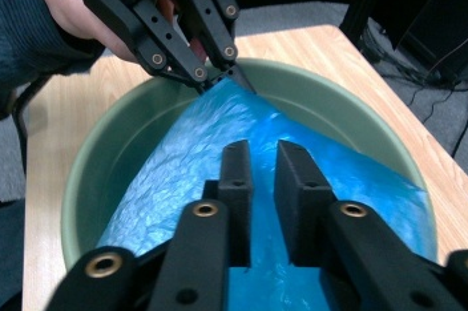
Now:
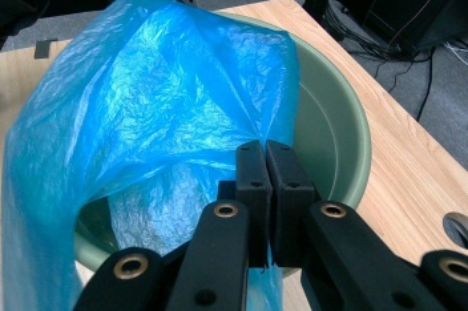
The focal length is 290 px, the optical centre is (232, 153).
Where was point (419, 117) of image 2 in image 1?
[456, 151]
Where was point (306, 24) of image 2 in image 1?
[349, 55]
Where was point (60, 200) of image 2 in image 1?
hidden
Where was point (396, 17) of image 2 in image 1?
[439, 44]
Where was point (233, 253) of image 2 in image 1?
on the gripper
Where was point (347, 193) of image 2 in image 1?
hidden
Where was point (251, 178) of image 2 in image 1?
on the gripper
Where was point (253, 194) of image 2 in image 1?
on the gripper
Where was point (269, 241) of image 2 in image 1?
on the gripper
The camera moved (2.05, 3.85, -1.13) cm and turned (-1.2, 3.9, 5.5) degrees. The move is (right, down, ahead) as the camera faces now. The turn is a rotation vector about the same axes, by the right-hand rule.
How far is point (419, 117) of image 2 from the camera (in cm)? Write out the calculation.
Match in image 1: (456, 151)
Lens distortion: small
Corrected for the turn = (456, 151) rotated by (1.2, -3.9, -5.5) degrees = (425, 126)
Disparity in y = 126 − 117 = 9 px, too small to triangulate
Depth ≈ 133.1 cm
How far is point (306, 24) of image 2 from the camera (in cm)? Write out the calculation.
Match in image 1: (349, 55)
Lens distortion: small
Corrected for the turn = (349, 55) rotated by (1.2, -3.9, -5.5) degrees = (317, 41)
Disparity in y = 41 − 24 = 17 px
Pixels from centre = 41 − 153 = -112 px
Depth = (focal length × move down − pixels from centre × move ahead) ÷ disparity = (290 × 3.85 − (-112) × (-1.13)) ÷ 17 = (1116.5 − 126.56) ÷ 17 = 989.94 ÷ 17 = 58.2 cm
